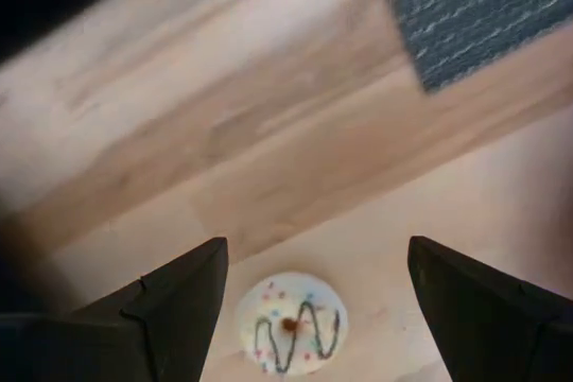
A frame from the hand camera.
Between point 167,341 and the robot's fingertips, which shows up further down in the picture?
point 167,341

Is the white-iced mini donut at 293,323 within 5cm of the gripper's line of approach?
no

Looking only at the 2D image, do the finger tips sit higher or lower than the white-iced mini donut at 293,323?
higher

